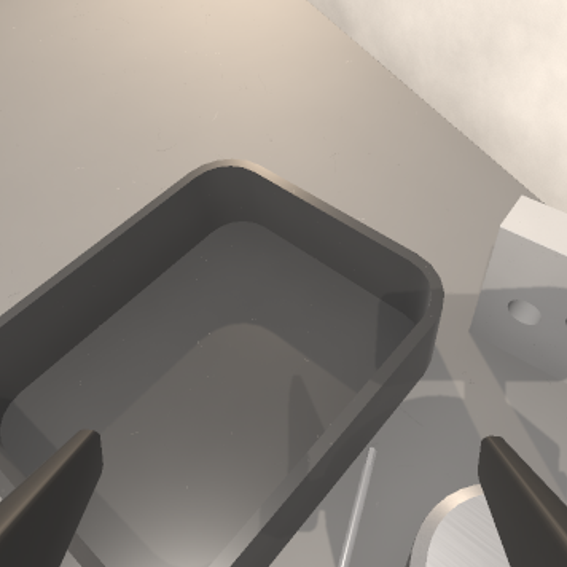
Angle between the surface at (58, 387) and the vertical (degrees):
90
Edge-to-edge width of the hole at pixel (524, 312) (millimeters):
18
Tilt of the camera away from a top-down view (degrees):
37
